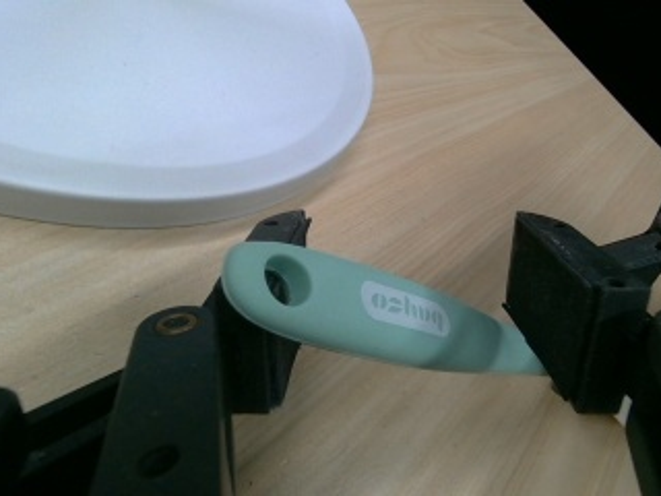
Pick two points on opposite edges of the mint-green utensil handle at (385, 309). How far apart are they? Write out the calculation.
Real size ~ 1.7 cm
Edges: (372, 357), (395, 276)
Size in the image = sqrt((395 - 372)**2 + (357 - 276)**2) = 84 px
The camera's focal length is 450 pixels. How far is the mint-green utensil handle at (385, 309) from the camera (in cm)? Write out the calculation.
Depth = focal length * real size / size in the image = 450 * 1.7 / 84 = 9.1 cm
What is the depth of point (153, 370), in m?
0.062
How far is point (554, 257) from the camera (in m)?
0.087
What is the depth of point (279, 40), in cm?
17.8
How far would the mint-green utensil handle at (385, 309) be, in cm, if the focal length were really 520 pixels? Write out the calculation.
Depth = focal length * real size / size in the image = 520 * 1.7 / 84 = 10.5 cm
